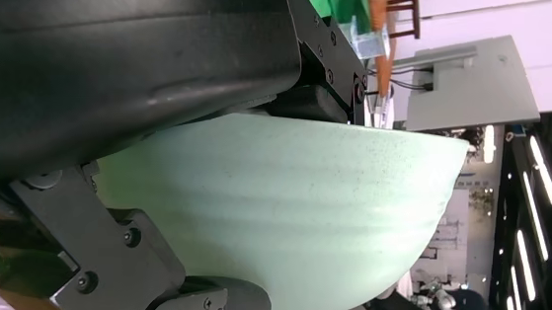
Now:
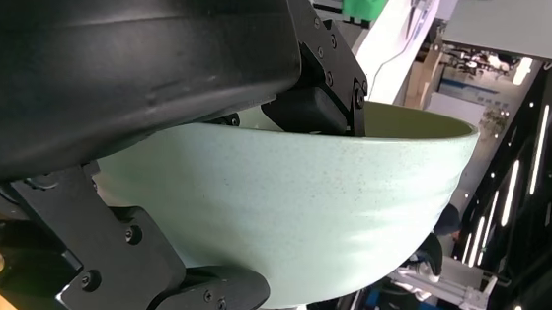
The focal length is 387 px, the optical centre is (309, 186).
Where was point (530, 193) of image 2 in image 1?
[545, 259]
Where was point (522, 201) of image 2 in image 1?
[541, 270]
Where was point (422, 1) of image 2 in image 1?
[378, 107]
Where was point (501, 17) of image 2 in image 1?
[451, 100]
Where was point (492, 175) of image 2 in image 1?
[500, 252]
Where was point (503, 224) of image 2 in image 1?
[532, 299]
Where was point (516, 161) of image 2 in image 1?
[518, 231]
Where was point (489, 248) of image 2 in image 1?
out of view
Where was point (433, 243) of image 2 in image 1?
out of view
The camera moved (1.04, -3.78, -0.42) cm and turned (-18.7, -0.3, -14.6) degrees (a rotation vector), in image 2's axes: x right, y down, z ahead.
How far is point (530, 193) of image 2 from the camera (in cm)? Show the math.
Same point in image 1: (545, 259)
Lens distortion: small
Without the rotation = (545, 259) rotated by (18.7, 0.3, 14.6) degrees = (531, 189)
Parallax in y = 189 - 193 = -4 px, too small to triangulate
Estimated depth ≈ 486.7 cm
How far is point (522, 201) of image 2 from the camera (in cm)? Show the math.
Same point in image 1: (541, 270)
Lens distortion: small
Without the rotation = (541, 270) rotated by (18.7, 0.3, 14.6) degrees = (523, 198)
Parallax in y = 198 - 201 = -3 px, too small to triangulate
Estimated depth ≈ 495.2 cm
